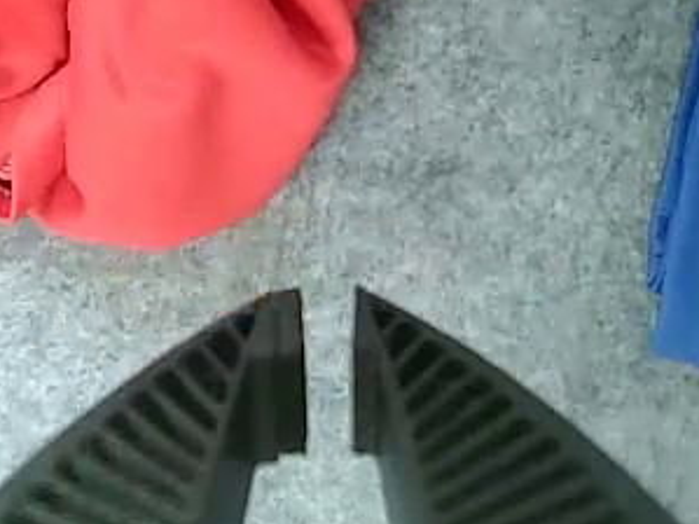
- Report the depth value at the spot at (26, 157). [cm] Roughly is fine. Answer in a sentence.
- That's 22 cm.
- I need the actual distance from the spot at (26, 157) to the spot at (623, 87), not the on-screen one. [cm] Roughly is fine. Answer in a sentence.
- It's about 13 cm.
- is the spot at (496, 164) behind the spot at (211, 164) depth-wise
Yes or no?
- Yes.
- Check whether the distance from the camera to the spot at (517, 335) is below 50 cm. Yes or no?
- Yes.
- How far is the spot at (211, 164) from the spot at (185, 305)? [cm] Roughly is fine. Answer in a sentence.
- They're about 6 cm apart.
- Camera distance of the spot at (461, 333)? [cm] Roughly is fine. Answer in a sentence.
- The depth is 26 cm.
